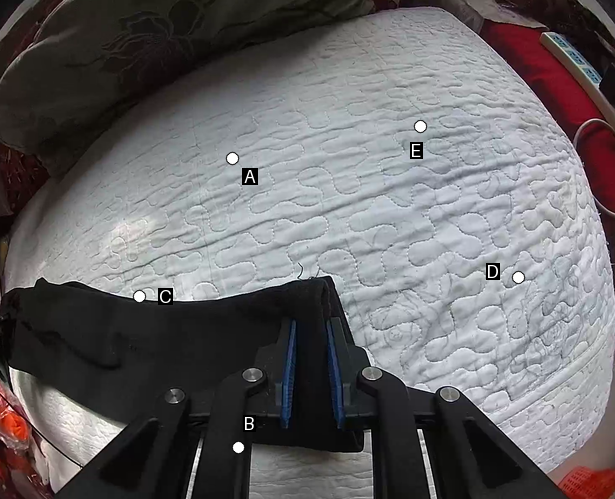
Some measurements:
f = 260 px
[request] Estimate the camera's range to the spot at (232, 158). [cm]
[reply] Roughly 22.1 centimeters
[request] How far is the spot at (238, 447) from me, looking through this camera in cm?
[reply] Roughly 4.6 centimeters
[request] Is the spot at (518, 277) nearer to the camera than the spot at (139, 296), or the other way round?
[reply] The spot at (518, 277)
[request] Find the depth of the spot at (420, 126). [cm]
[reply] Roughly 19.3 centimeters
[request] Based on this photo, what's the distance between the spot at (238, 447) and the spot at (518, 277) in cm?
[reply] Roughly 21.2 centimeters
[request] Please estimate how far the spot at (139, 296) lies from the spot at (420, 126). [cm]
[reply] Roughly 30.4 centimeters
